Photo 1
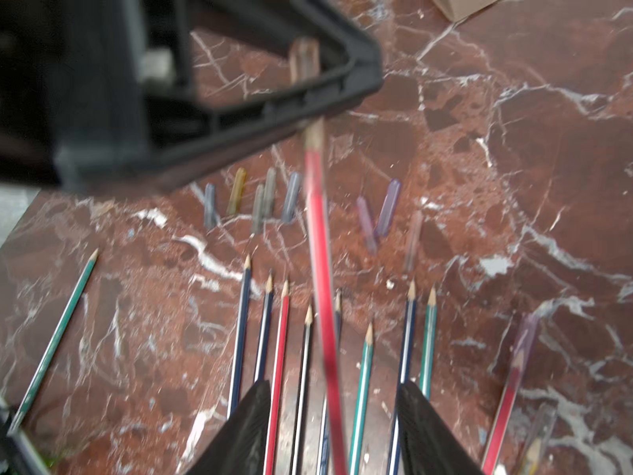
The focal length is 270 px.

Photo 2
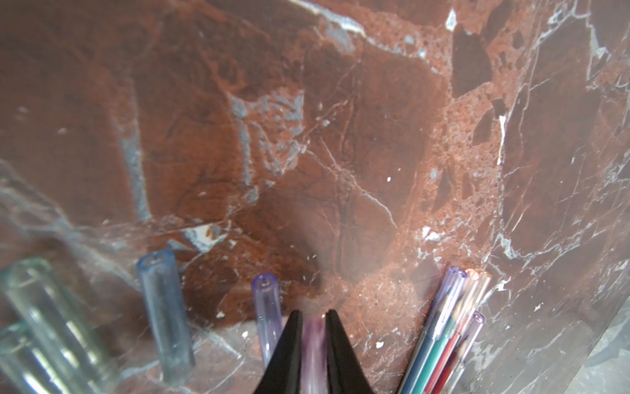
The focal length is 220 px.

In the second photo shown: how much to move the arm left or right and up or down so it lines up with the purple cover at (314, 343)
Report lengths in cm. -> The lateral and vertical move bringing the gripper in line with the purple cover at (314, 343) is 0.0 centimeters right and 1.6 centimeters down.
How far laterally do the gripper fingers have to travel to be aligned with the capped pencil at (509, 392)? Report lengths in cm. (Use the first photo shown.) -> Measured left/right from the fingertips, the capped pencil at (509, 392) sits 11.5 centimeters right.
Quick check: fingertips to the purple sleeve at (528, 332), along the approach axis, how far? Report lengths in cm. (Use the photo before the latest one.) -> The along-axis distance from the fingertips to the purple sleeve at (528, 332) works out to 7.4 centimeters.
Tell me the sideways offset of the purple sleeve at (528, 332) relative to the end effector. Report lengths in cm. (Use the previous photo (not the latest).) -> The left/right displacement of the purple sleeve at (528, 332) relative to the tool tip is 13.2 centimeters right.
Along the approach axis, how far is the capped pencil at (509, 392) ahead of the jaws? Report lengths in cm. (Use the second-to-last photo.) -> Depth-wise, along the approach, the capped pencil at (509, 392) lies in front of the fingers by 5.2 centimeters.
